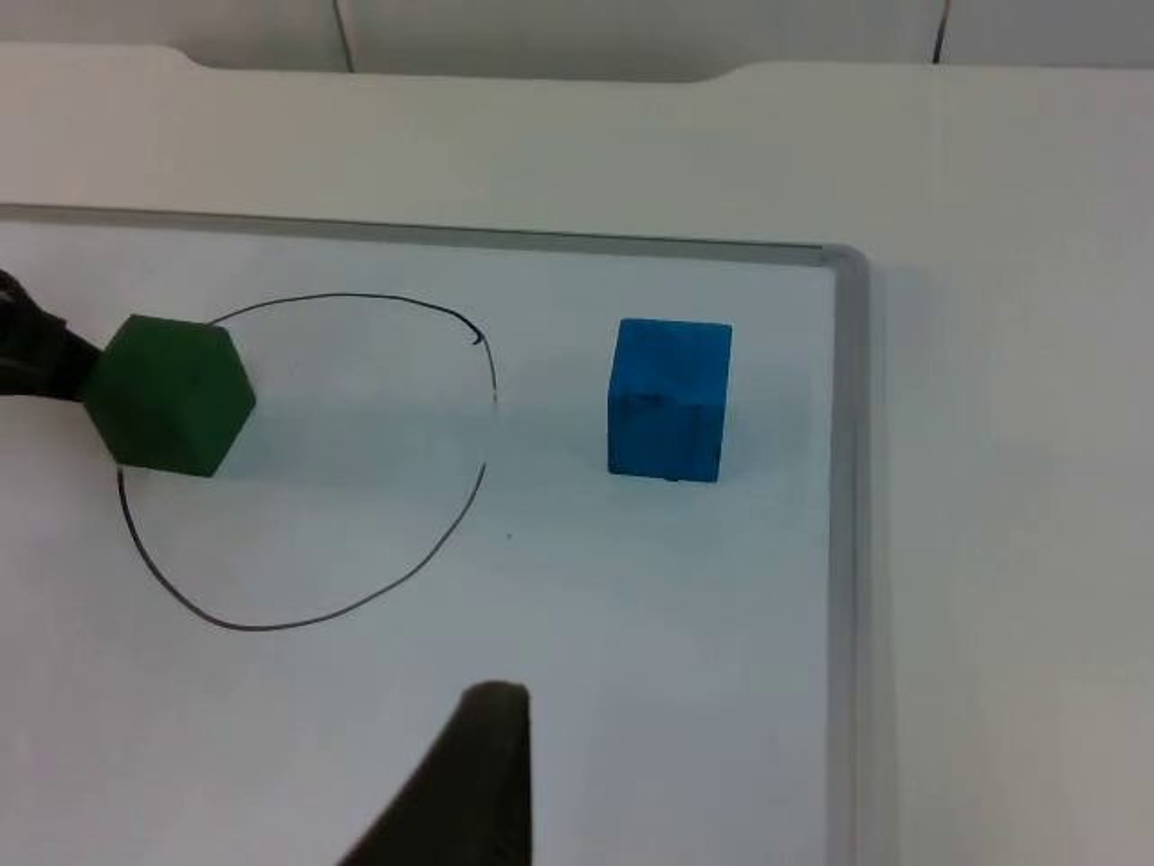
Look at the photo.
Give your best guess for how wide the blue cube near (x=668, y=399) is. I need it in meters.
0.047 m

